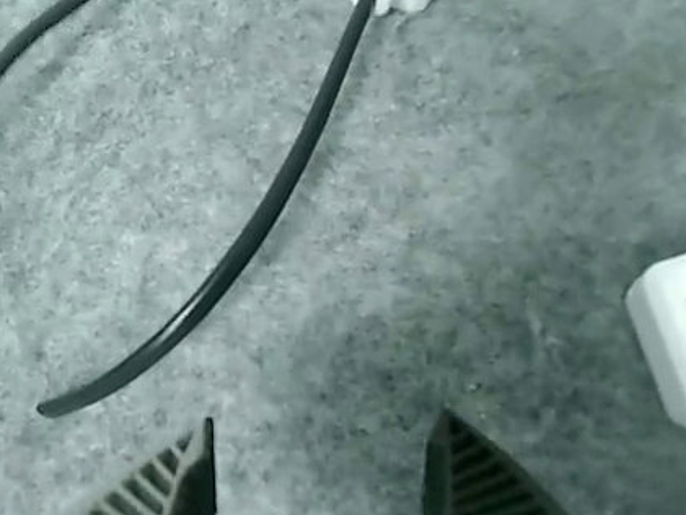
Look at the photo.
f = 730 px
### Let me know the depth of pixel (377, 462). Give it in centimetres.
14.9

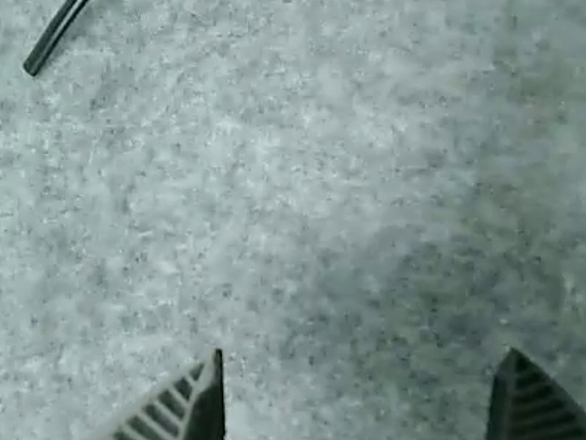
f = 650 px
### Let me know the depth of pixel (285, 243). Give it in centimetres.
16.6

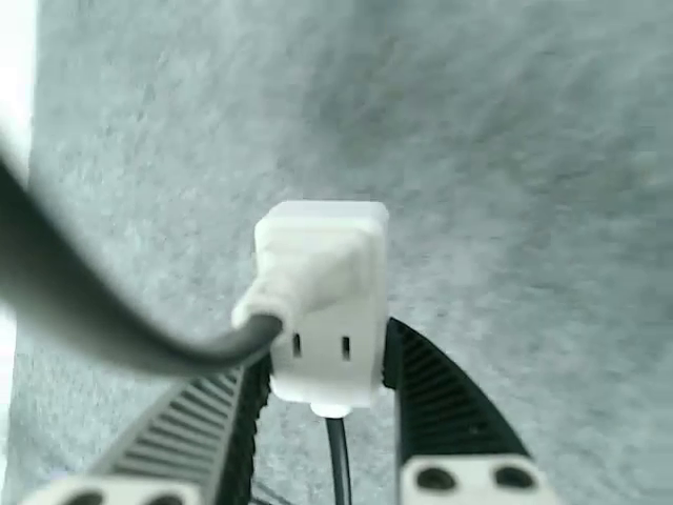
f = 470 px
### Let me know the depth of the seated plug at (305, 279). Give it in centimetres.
9.6

